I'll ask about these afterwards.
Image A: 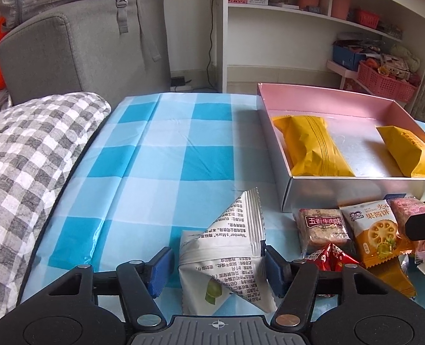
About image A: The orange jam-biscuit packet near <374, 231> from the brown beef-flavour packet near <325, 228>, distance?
4.3 cm
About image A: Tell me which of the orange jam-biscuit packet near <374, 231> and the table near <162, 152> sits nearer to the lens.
The orange jam-biscuit packet
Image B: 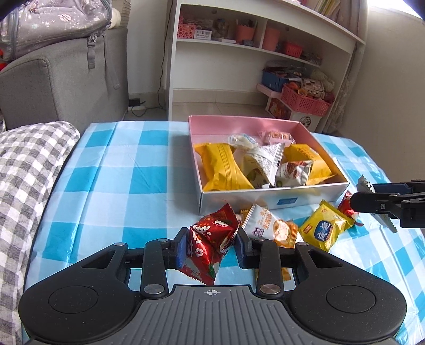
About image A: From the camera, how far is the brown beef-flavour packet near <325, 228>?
17.3 cm
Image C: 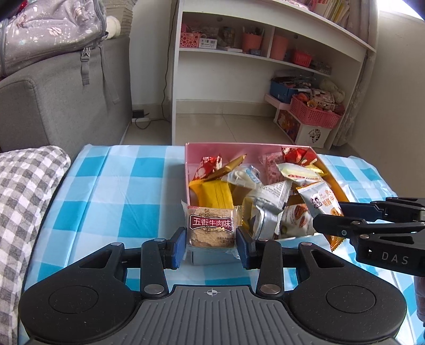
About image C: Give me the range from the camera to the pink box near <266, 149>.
36.0 cm
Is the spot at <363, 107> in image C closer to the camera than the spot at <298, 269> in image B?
No
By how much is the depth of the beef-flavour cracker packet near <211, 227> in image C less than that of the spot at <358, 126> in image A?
17.1 cm
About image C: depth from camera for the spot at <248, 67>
108.7 cm
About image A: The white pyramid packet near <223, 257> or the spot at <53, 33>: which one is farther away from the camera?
The spot at <53, 33>
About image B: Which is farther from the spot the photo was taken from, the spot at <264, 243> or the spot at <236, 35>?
The spot at <236, 35>
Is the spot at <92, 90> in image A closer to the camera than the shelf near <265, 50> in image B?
Yes
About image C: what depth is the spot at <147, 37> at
81.1 cm
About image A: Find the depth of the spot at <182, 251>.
12.8 cm
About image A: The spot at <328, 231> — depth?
17.1 cm
